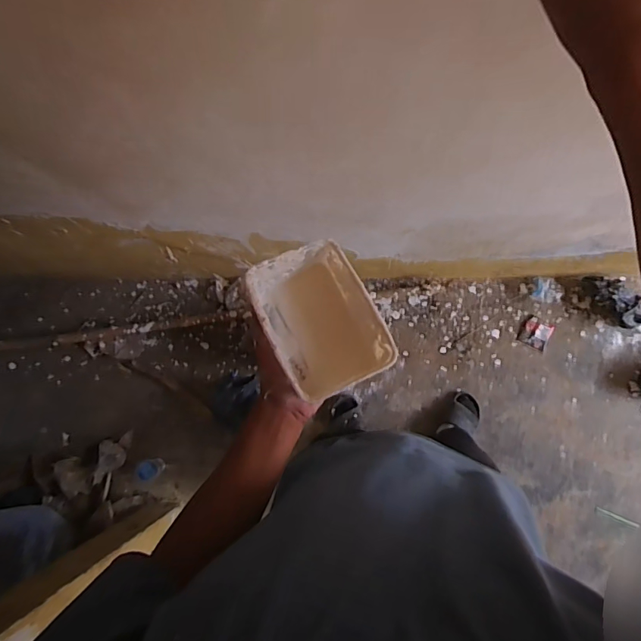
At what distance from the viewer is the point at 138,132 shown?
1.936 feet

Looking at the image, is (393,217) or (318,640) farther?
(393,217)

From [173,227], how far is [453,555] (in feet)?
2.86

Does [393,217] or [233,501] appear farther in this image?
[393,217]

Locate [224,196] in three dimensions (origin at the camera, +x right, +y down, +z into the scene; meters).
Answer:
(-0.170, -0.220, 0.793)

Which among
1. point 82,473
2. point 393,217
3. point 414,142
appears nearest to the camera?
point 414,142

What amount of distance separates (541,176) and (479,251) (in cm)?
44.7

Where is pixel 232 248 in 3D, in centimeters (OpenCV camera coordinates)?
(-21.9, -18.1, 111.9)

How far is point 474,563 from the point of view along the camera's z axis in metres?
0.30

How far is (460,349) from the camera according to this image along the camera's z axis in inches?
55.32

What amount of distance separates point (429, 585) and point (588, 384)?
1309mm

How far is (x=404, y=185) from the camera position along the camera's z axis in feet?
2.44

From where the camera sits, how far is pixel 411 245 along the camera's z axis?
1.11 m

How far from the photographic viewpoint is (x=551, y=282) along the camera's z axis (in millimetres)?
1366

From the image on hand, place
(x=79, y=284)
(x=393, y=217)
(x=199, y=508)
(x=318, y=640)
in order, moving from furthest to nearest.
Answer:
(x=79, y=284) > (x=393, y=217) > (x=199, y=508) > (x=318, y=640)

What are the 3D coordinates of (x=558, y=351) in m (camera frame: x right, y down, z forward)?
(0.732, 0.097, 1.371)

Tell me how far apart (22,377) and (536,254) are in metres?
1.59

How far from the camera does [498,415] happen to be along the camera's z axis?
1.37 metres

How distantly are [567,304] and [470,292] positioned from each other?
0.937ft

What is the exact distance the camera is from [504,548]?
309mm

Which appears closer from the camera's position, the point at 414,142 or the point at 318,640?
the point at 318,640

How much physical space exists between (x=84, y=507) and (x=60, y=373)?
1.375 feet

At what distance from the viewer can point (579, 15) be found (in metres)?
0.24
